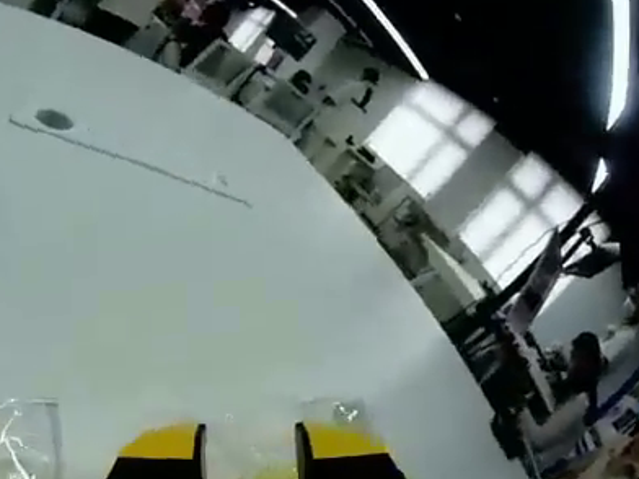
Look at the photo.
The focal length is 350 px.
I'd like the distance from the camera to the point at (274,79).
Maybe 333.5 centimeters.
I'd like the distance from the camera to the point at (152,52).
Maybe 234.0 centimeters.
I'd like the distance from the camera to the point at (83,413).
Maybe 10.7 centimeters.
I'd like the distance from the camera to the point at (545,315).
Maybe 355.3 centimeters.
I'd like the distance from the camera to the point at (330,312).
Maybe 35.4 centimeters.
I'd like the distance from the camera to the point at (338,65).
Maybe 617.0 centimeters.
